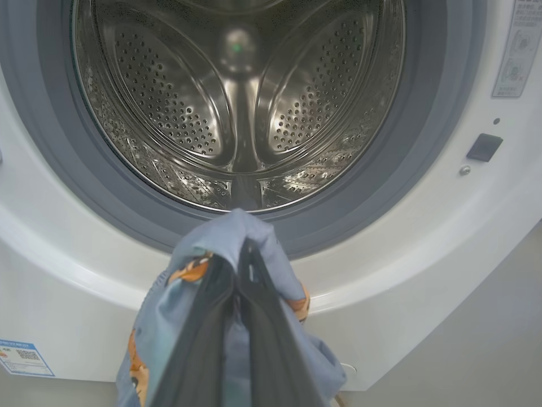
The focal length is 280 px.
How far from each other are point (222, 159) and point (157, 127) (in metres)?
0.152

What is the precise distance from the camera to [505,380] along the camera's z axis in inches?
22.46

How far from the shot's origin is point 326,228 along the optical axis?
284 millimetres

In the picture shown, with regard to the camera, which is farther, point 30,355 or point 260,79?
point 260,79

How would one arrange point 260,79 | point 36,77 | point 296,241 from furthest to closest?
point 260,79
point 296,241
point 36,77

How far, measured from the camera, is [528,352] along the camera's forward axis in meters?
0.644

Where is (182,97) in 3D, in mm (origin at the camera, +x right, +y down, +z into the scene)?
(-178, -211, 536)

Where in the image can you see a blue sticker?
[17,356]

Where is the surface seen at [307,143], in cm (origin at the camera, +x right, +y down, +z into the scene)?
(7.6, -12.8, 60.0)

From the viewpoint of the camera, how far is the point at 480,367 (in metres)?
0.577

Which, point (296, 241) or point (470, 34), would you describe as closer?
point (470, 34)

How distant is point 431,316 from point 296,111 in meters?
0.416

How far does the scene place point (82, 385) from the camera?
0.354 m

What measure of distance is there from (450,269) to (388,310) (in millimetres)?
72

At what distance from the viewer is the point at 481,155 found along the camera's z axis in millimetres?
234

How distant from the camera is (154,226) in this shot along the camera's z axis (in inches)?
10.29

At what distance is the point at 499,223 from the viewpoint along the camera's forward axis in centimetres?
25.5

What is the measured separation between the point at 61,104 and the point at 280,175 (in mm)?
449
